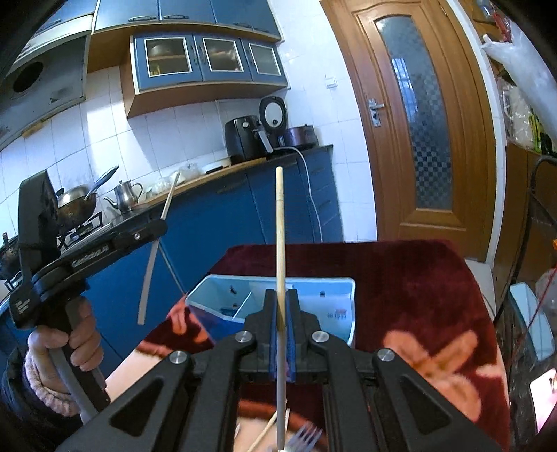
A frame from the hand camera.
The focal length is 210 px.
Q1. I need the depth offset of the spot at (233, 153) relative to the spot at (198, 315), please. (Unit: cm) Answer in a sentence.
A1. Along the optical axis, the spot at (233, 153) is offset behind the spot at (198, 315) by 94.8cm.

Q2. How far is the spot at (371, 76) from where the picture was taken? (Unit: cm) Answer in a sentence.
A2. The image puts the spot at (371, 76) at a depth of 90.6cm.

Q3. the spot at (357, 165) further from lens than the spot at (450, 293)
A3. Yes.

